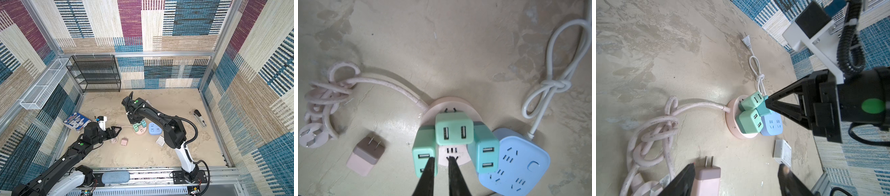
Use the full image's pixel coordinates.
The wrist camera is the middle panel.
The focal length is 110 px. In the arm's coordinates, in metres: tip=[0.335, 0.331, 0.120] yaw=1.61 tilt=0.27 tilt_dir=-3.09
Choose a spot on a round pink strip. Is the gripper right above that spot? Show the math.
Round pink strip: pixel (439, 105)
Going straight down, the gripper lands at: (440, 146)
Gap right in the image: about -0.002 m
Gap up in the image: about 0.030 m
Image right, in the arm's axes = (cos(yaw), sin(yaw)) = (cos(1.61), sin(1.61)) = (-0.039, 0.999)
Image up, in the arm's axes = (-sin(yaw), cos(yaw)) = (-0.999, -0.039)
Move = gap right * image right + gap up * image up = -0.002 * (-0.039, 0.999) + 0.030 * (-0.999, -0.039) = (-0.030, -0.003) m
Goal = tip + move = (0.335, 0.331) + (-0.030, -0.003) = (0.305, 0.328) m
Distance to move = sqrt((-0.030)^2 + (-0.003)^2) = 0.030 m
Lined up (within 0.02 m)? 0.030 >= 0.02, so no
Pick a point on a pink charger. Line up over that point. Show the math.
Pink charger: pixel (365, 156)
Going straight down, the gripper lands at: (440, 146)
Gap right in the image: about -0.119 m
Gap up in the image: about -0.048 m
Image right, in the arm's axes = (cos(yaw), sin(yaw)) = (cos(1.61), sin(1.61)) = (-0.039, 0.999)
Image up, in the arm's axes = (-sin(yaw), cos(yaw)) = (-0.999, -0.039)
Move = gap right * image right + gap up * image up = -0.119 * (-0.039, 0.999) + (-0.048) * (-0.999, -0.039) = (0.053, -0.117) m
Goal = tip + move = (0.335, 0.331) + (0.053, -0.117) = (0.388, 0.214) m
Distance to move = sqrt(0.053^2 + (-0.117)^2) = 0.128 m
Lined up to begin with (within 0.02 m)? 0.128 >= 0.02, so no
